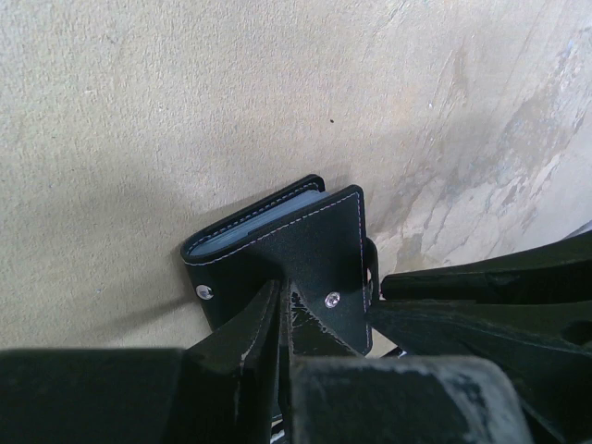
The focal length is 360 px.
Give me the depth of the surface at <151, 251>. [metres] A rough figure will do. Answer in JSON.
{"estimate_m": 0.13}
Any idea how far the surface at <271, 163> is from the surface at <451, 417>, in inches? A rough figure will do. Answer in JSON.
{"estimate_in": 5}
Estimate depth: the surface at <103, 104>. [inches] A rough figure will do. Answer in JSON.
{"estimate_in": 4}
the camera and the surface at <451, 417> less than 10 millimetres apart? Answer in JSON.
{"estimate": false}
